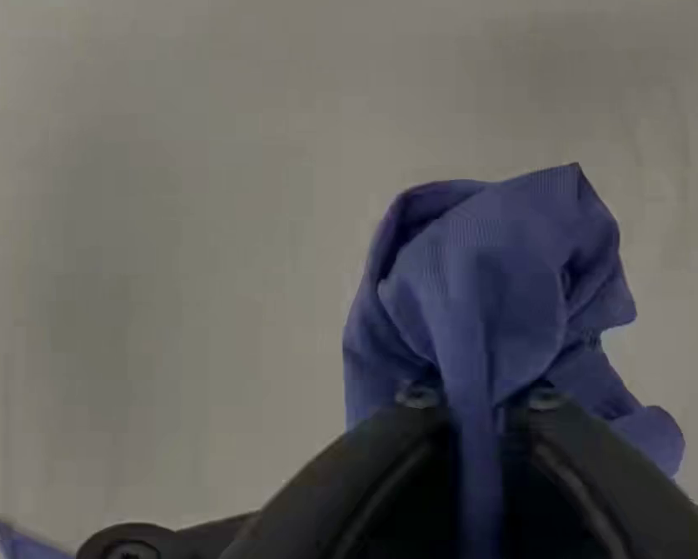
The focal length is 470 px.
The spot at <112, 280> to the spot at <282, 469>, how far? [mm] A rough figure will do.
approximately 196 millimetres

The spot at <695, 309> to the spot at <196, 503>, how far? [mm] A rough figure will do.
approximately 311 millimetres

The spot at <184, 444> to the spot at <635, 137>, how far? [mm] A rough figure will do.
approximately 335 millimetres

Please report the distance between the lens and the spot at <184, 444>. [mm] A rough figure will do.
approximately 296 millimetres

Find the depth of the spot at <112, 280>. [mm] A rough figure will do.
approximately 353 millimetres

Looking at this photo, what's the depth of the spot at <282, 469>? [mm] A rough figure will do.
approximately 267 millimetres

